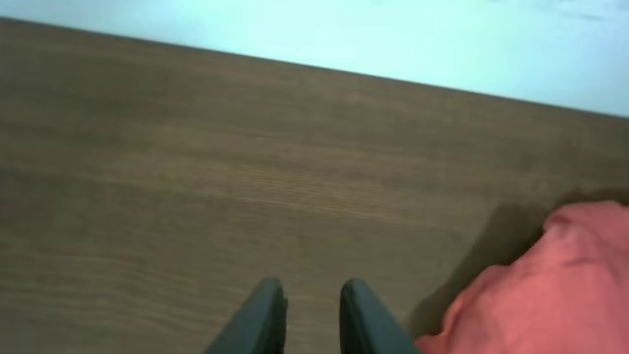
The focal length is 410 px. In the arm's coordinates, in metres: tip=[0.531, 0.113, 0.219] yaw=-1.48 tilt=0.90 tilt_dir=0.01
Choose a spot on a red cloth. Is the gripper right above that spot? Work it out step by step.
Red cloth: pixel (595, 308)
Going straight down, the gripper lands at: (279, 334)
Offset right in the image: about 0.237 m
Offset up in the image: about 0.019 m
Image right, in the arm's axes = (cos(yaw), sin(yaw)) = (cos(-1.48), sin(-1.48)) = (0.091, -0.996)
Image up, in the arm's axes = (-sin(yaw), cos(yaw)) = (0.996, 0.091)
Move = offset right * image right + offset up * image up = 0.237 * (0.091, -0.996) + 0.019 * (0.996, 0.091) = (0.040, -0.234) m
Target = tip + move = (0.531, 0.113) + (0.040, -0.234) = (0.571, -0.121) m
Distance to move = sqrt(0.040^2 + (-0.234)^2) = 0.237 m
Lined up (within 0.02 m)? 0.237 >= 0.02, so no
